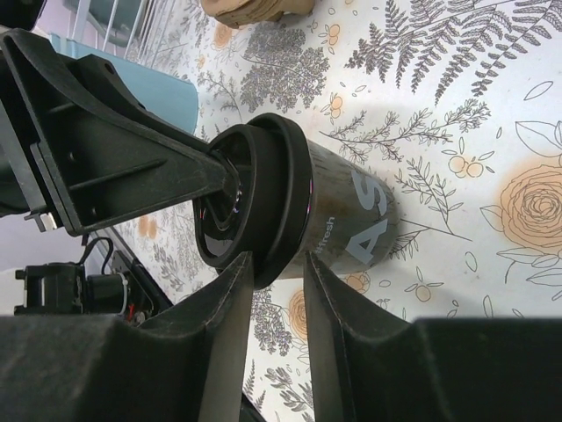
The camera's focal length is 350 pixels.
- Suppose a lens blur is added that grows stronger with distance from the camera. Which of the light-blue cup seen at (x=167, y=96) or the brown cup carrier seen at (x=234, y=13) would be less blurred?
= the brown cup carrier
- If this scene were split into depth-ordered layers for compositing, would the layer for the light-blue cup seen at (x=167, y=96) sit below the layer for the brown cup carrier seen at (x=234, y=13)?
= yes
